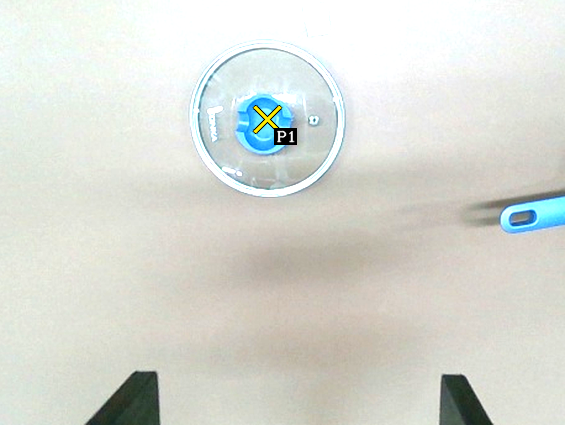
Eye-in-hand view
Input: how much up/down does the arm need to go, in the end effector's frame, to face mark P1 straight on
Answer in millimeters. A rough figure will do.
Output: Up: 118 mm
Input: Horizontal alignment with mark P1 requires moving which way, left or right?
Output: Left
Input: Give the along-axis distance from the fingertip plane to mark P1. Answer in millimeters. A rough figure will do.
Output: Around 345 mm
